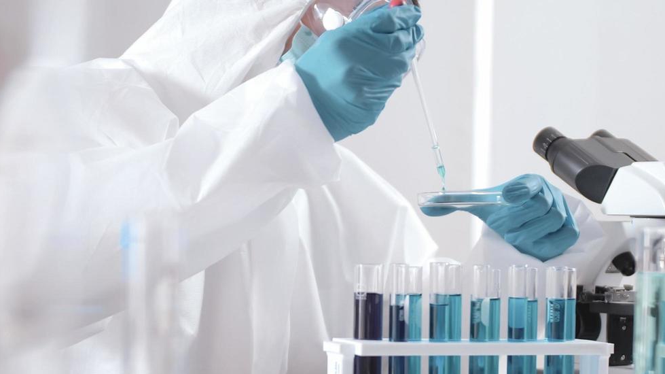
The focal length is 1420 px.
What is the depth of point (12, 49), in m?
1.335
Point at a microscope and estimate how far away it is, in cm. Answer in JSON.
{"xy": [617, 258], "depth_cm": 135.0}
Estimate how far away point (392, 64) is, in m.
1.238
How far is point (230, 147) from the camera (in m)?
1.219
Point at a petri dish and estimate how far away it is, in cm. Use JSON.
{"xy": [458, 200], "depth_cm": 134.3}
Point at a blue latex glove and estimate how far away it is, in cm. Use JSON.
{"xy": [524, 215], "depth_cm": 133.6}
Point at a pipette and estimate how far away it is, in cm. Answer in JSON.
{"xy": [430, 129], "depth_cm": 142.0}
